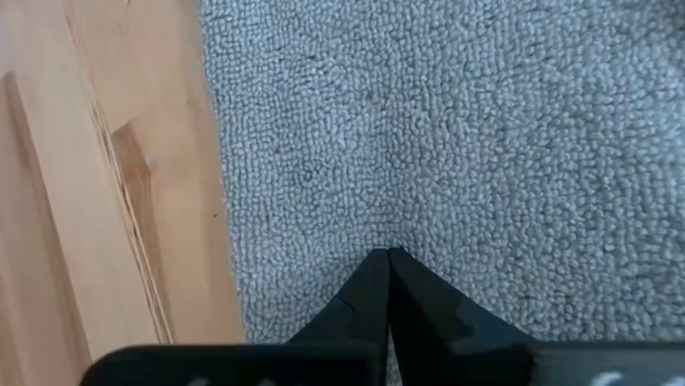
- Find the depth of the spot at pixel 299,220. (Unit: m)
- 0.120 metres
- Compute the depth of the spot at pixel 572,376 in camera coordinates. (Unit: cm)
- 3.4 centimetres
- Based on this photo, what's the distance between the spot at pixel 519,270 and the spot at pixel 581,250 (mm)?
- 15 millimetres
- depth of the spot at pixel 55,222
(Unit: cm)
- 16.4 centimetres
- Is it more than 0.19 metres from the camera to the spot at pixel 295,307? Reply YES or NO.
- NO
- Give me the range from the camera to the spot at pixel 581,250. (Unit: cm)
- 9.0 centimetres
